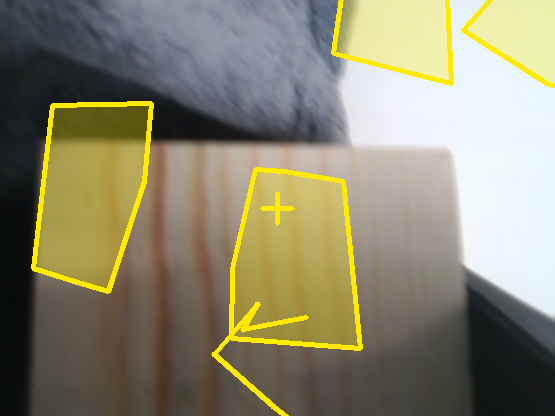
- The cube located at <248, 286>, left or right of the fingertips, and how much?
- right: 0.1 cm
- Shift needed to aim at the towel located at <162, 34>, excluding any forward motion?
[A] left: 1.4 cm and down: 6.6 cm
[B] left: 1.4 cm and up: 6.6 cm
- B
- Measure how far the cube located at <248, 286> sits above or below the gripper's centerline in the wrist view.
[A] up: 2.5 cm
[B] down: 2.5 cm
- A
